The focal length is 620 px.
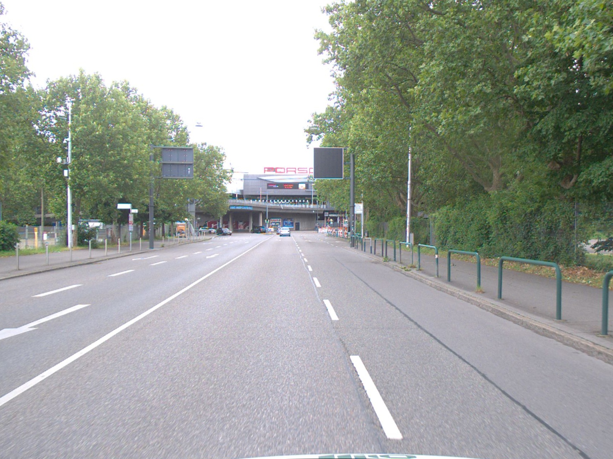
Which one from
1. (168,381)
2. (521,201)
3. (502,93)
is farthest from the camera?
(521,201)

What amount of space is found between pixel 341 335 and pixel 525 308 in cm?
443

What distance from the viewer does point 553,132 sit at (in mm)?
16499

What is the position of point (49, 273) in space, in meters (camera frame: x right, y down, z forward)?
(-9.51, 1.56, 23.40)

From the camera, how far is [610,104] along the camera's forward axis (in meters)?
16.0

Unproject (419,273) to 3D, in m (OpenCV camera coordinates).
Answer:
(3.78, 1.40, 20.49)

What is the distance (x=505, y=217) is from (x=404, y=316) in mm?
15926

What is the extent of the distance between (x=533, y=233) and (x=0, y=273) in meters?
19.3

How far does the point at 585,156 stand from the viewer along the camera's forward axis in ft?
60.9

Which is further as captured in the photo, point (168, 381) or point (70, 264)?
point (70, 264)

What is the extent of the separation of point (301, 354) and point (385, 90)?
25.9 m

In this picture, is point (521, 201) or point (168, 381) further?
point (521, 201)

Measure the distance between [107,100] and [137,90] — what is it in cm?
1074

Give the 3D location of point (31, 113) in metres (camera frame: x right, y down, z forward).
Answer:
(-11.12, -4.51, 25.63)

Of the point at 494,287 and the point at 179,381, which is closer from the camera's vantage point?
the point at 179,381

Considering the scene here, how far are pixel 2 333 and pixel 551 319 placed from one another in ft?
28.3

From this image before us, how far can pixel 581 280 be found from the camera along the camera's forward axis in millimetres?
16394

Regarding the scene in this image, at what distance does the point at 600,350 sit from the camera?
7.70 metres

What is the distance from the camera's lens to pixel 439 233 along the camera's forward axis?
35.7 m

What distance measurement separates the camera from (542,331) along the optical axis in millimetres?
9444

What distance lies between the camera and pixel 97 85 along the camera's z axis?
41.9 meters

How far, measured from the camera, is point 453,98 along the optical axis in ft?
67.6

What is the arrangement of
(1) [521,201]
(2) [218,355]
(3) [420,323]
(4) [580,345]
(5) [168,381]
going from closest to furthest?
(5) [168,381] < (2) [218,355] < (4) [580,345] < (3) [420,323] < (1) [521,201]
